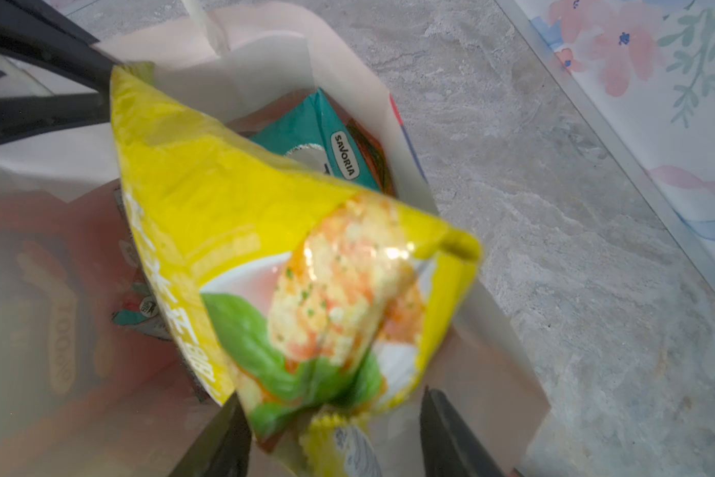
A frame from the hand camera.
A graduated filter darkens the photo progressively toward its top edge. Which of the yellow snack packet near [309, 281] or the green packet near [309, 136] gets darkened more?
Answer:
the green packet
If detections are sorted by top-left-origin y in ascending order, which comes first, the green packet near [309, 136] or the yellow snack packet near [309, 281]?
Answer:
the green packet
